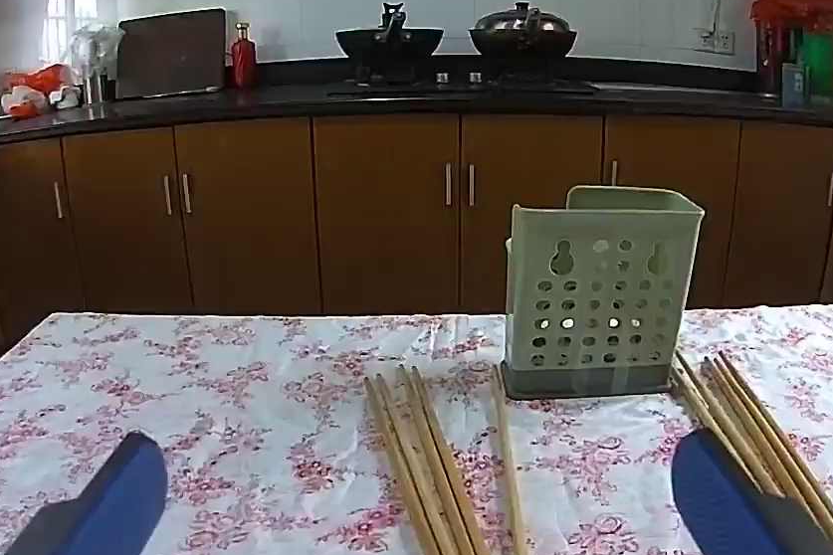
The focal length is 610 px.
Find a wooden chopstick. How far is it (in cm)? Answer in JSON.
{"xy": [456, 502], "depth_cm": 30.8}
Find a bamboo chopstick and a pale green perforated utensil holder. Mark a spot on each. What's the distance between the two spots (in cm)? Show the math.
Bamboo chopstick: pixel (378, 400), depth ≈ 41.3 cm
Pale green perforated utensil holder: pixel (600, 270), depth ≈ 38.3 cm
Difference across the image ≈ 17.0 cm
Depth difference = 41.3 − 38.3 = 3.0 cm
Straight-line distance = √(difference across the image² + depth difference²) = √(17.0² + 3.0²) = 17.3 cm
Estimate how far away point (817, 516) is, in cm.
26.9
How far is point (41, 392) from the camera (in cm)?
40.2
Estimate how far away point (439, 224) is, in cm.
153.0
